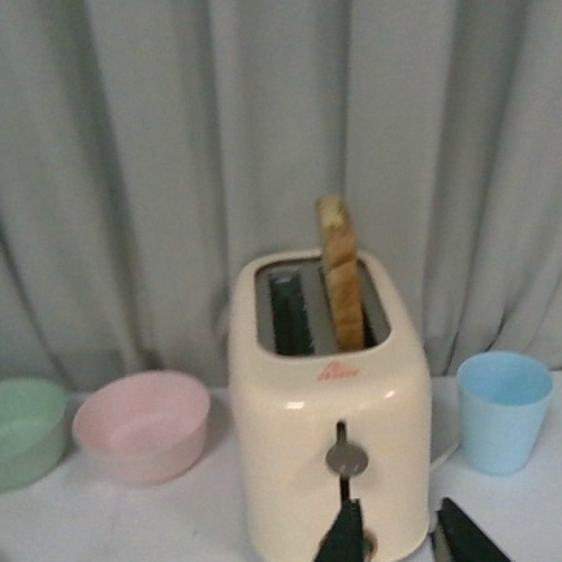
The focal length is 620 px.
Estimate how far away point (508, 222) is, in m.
0.51
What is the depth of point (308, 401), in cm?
36.3
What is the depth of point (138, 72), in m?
0.43
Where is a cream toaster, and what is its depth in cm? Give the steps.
Position in the image: (333, 423)
Edge pixels: (234, 416), (430, 403)
Size in the image = √((430 − 234)² + (416 − 403)²) = 196 px
Actual size ≈ 12.1 cm
Distance = focal length × actual size ÷ size in the image = 620 × 12.1 ÷ 196 = 38.3 cm
